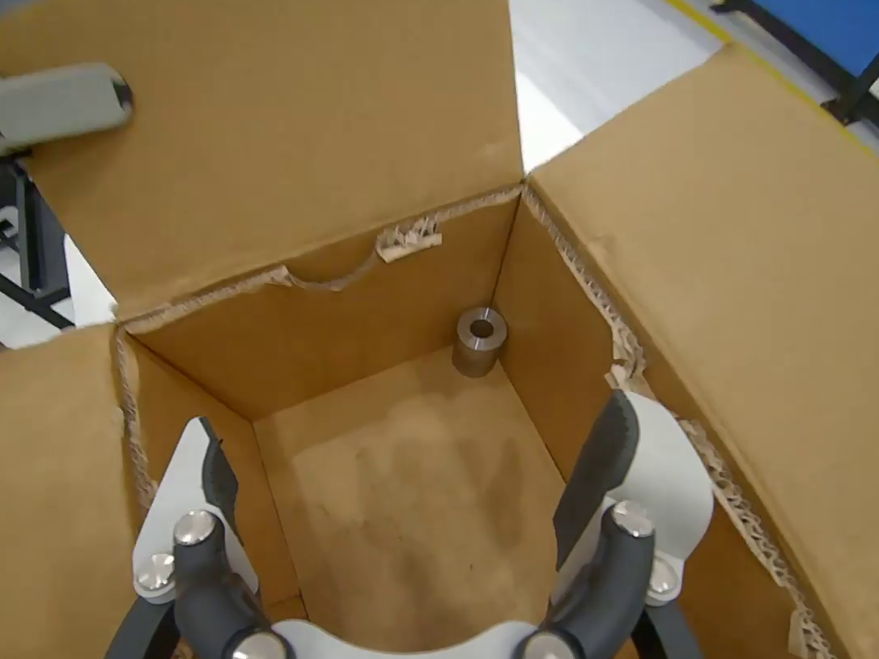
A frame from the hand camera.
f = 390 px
Before I do anything, I need to know how wide the metal cylinder located at 482,326 is. Answer in meters.
Answer: 0.036
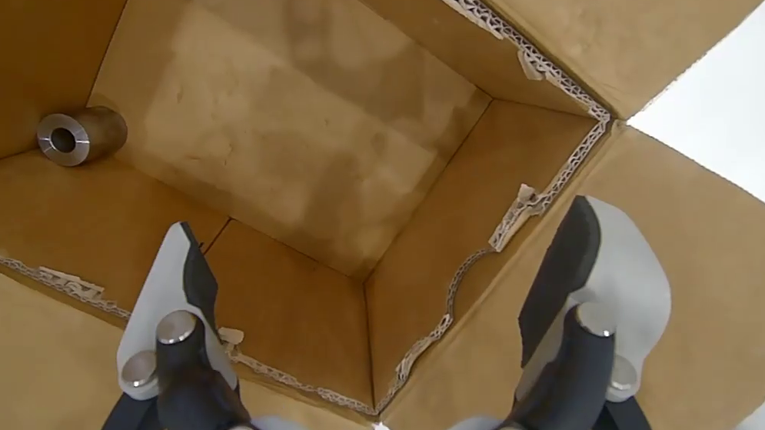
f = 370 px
Before I do anything, I need to know how wide the small metal cylinder located at 78,138 is. Answer in meters.
Answer: 0.037
